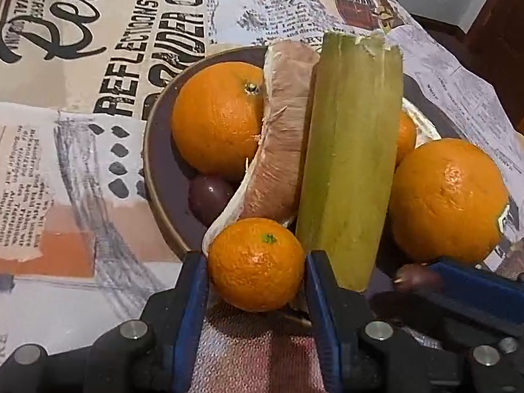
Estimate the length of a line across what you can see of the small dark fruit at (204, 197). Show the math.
Physical size ≈ 2.1 cm
Edges: (193, 215), (219, 177)
Apparent size = √((219 − 193)² + (215 − 177)²) = 46 px
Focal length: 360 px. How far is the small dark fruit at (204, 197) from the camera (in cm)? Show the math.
Depth = focal length × physical size ÷ apparent size = 360 × 2.1 ÷ 46 = 16.4 cm
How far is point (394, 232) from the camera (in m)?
0.161
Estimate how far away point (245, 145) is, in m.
0.161
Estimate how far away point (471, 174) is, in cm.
14.3
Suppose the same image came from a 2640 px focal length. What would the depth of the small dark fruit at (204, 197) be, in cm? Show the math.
Depth = focal length × physical size ÷ apparent size = 2640 × 2.1 ÷ 46 = 120.5 cm
